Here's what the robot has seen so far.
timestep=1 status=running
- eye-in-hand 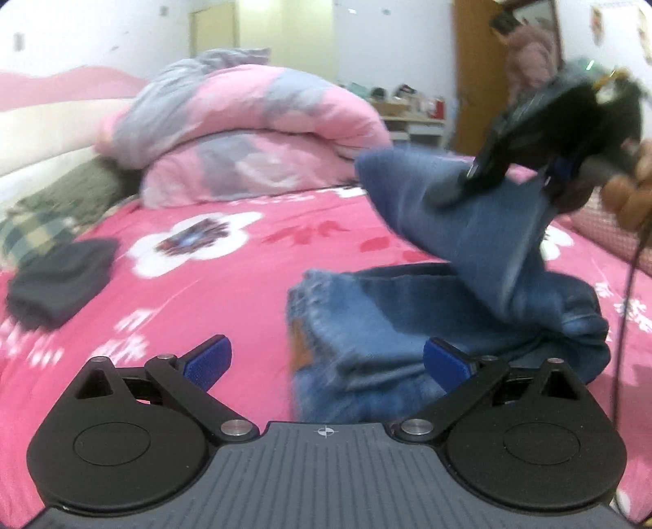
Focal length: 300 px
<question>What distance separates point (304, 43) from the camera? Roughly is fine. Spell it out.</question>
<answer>six feet</answer>
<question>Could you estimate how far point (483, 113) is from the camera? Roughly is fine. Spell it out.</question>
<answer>seven feet</answer>
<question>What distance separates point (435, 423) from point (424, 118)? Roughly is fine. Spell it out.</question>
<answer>eight feet</answer>
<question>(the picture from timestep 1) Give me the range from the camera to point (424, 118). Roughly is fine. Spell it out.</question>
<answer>seven feet</answer>
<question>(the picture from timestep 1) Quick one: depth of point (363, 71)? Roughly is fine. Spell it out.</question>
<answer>seven feet</answer>
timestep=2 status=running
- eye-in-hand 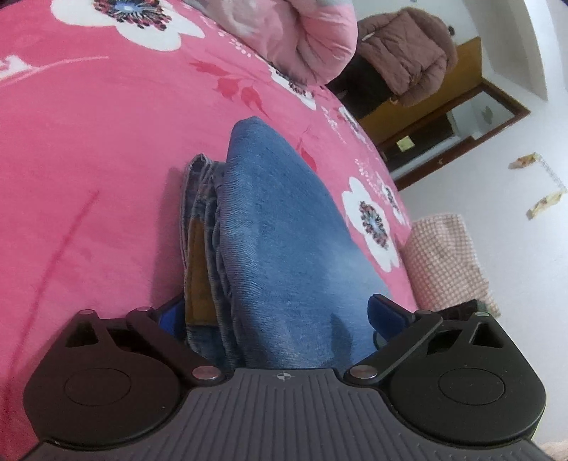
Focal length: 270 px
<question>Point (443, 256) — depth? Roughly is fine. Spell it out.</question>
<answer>two feet</answer>
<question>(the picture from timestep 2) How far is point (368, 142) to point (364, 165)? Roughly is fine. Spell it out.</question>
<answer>two feet</answer>
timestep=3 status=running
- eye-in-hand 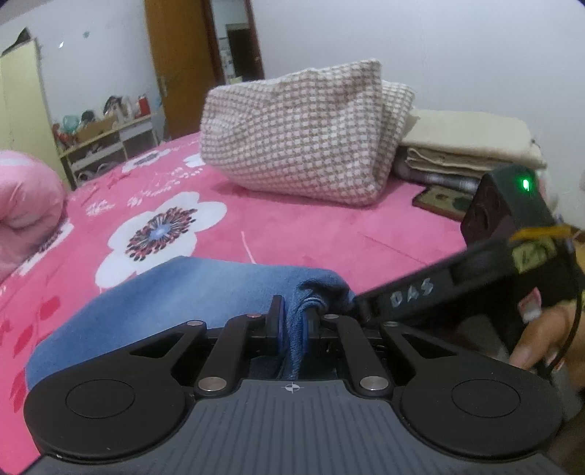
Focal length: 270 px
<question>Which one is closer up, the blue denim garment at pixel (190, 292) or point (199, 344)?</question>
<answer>point (199, 344)</answer>
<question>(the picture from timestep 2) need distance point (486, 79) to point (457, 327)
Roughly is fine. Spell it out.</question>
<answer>eleven feet</answer>
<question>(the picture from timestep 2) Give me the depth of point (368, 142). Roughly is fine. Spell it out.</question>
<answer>four feet</answer>
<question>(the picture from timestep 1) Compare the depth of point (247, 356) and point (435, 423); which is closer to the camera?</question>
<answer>point (435, 423)</answer>
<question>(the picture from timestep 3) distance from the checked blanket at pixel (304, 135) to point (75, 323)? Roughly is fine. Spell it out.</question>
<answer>one foot</answer>
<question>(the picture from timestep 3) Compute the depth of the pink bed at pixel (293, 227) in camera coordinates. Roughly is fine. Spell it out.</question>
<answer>one foot</answer>
